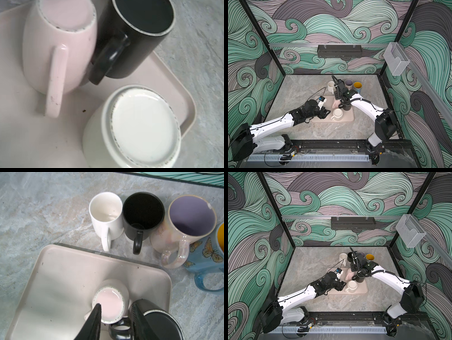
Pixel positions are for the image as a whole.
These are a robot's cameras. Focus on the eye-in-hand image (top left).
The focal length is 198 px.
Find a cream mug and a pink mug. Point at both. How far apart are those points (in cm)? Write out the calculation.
Cream mug: pixel (140, 129), depth ≈ 17.8 cm
Pink mug: pixel (55, 53), depth ≈ 17.4 cm
Offset across the image ≈ 9.9 cm
Depth offset = 17.8 - 17.4 = 0.4 cm
Total distance = √(offset across the image² + depth offset²) = √(9.9² + 0.4²) = 9.9 cm
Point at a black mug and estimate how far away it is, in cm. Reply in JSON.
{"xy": [137, 41], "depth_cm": 21.0}
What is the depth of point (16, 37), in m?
0.263
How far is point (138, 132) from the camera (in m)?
0.176
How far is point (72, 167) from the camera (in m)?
0.224
